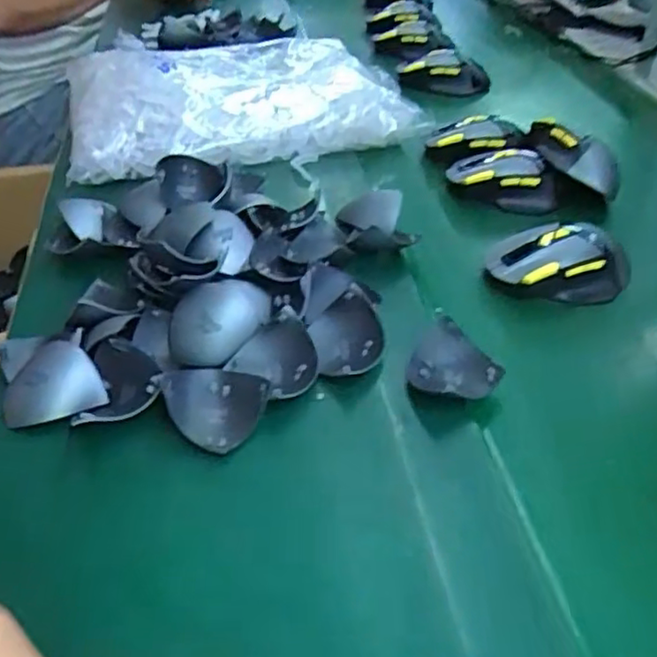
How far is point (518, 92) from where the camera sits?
923 mm

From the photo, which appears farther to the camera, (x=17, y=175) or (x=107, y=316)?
(x=17, y=175)

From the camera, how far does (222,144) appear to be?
24.25 inches

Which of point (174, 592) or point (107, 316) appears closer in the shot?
point (174, 592)

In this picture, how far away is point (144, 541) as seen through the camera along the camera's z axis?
35.4 cm

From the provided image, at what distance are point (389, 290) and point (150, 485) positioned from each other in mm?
220

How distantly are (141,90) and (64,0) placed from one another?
0.408 metres

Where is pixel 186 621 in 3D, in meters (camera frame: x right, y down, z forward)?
(-0.069, 0.143, 0.317)

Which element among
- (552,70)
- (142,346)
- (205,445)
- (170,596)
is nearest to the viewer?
(170,596)

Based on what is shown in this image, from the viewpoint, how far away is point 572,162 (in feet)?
1.920

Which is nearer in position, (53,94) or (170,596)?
(170,596)

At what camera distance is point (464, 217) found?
61.5 cm

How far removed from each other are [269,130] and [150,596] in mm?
442

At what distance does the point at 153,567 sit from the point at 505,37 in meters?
0.927

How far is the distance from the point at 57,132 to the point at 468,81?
2.399 ft

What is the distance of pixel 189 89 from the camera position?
65.1cm

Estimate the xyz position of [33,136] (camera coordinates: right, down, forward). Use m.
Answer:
(-0.519, -0.338, 1.145)

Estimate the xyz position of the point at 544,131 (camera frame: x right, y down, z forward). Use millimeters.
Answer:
(207, -189, 623)

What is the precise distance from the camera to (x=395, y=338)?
43.7 centimetres

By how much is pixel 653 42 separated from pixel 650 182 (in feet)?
0.676

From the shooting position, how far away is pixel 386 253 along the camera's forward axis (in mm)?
530

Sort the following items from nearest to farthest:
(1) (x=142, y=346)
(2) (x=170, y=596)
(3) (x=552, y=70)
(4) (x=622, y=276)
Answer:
(2) (x=170, y=596), (1) (x=142, y=346), (4) (x=622, y=276), (3) (x=552, y=70)

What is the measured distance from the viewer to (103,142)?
1.955ft
